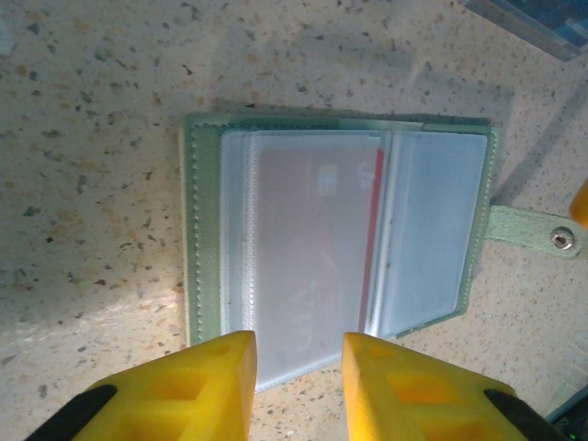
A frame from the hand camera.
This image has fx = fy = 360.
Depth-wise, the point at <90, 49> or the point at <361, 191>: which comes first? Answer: the point at <90, 49>
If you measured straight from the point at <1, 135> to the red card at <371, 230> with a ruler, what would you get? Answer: approximately 11.9 cm
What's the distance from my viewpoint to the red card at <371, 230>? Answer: approximately 14.3 cm
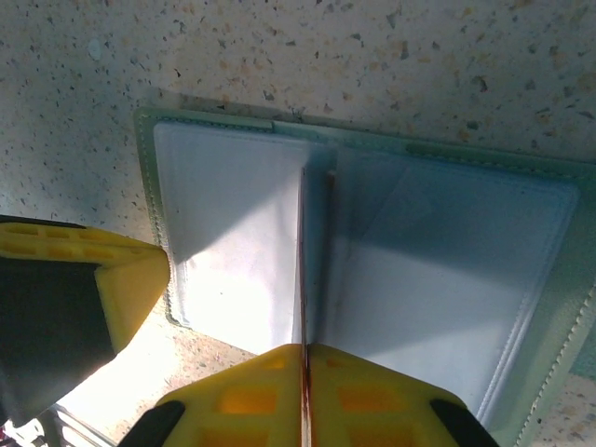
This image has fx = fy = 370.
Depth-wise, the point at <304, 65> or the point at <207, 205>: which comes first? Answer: the point at <304, 65>
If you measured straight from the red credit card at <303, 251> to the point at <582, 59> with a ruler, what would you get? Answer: approximately 9.1 cm
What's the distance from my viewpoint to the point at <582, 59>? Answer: approximately 8.4 cm
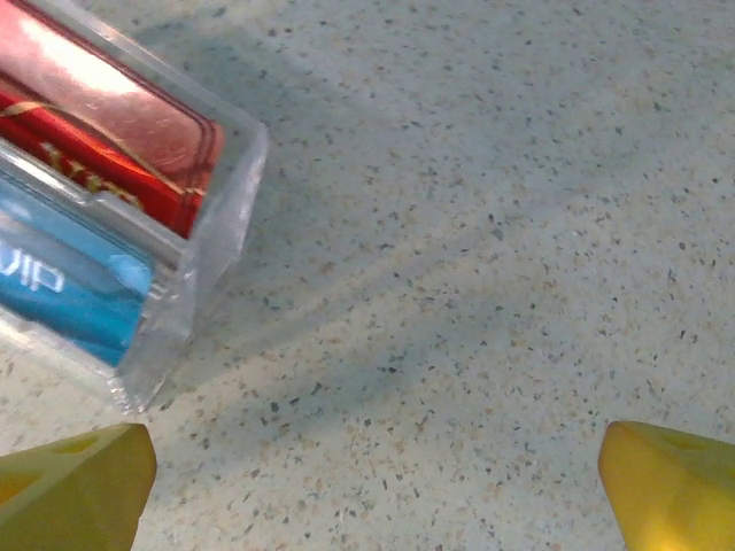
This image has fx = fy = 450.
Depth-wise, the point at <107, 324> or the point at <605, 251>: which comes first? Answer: the point at <107, 324>
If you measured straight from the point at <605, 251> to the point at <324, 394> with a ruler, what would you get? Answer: approximately 13.2 cm
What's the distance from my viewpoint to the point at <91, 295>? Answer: approximately 11.5 cm
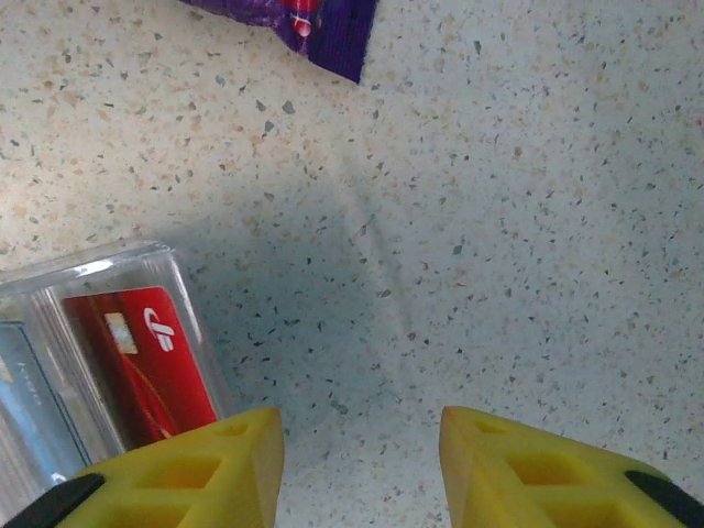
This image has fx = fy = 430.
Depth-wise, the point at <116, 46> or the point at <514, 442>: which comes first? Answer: the point at <514, 442>
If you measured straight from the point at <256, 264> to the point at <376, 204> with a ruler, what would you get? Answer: approximately 4.7 cm
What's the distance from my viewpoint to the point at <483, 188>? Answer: approximately 15.9 cm
